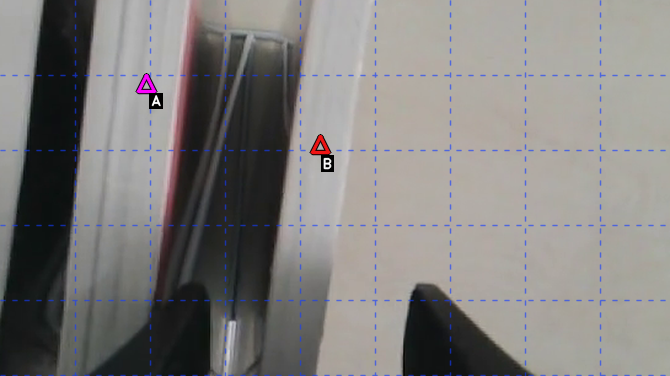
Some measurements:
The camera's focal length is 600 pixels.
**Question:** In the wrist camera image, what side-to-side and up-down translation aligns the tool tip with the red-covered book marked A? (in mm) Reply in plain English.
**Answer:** It needs 31 millimetres left and 47 millimetres up.

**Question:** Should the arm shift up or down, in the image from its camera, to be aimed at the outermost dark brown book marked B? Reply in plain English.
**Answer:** Up.

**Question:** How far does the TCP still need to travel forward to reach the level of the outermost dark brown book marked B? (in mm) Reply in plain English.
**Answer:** 9 millimetres in the pointing direction.

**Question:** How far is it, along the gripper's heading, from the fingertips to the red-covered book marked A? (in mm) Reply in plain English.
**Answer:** That'd be 12 millimetres.

